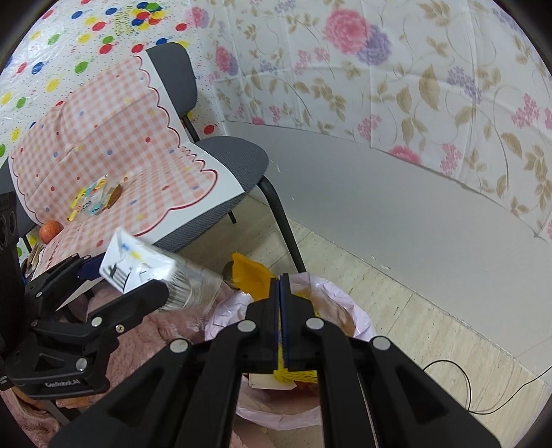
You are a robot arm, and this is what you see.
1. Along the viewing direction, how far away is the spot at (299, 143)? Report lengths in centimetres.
59.3
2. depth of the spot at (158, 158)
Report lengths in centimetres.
50.9
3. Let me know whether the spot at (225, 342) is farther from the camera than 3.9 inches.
nope
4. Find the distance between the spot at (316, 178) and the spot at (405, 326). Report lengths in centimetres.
53.9
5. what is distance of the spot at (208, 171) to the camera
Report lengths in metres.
0.318
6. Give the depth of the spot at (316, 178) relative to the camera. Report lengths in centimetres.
63.6
